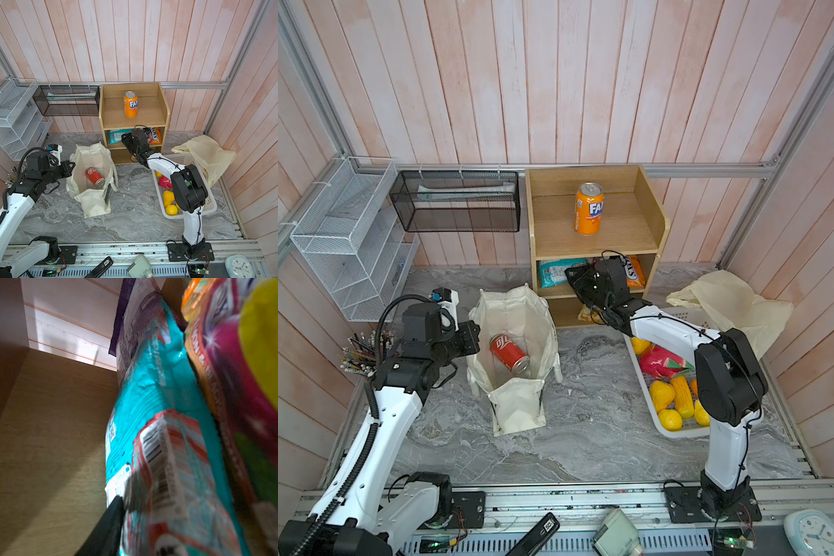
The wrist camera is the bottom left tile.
1. Is the fingertip distance to the multicoloured candy packet near (231, 398) shorter than 90 mm?
a) No b) Yes
b
2. How far is the teal snack packet near (159, 398) from the tool's pointing line, up or down, in the wrist camera image?
a) down by 61 mm b) up by 61 mm
b
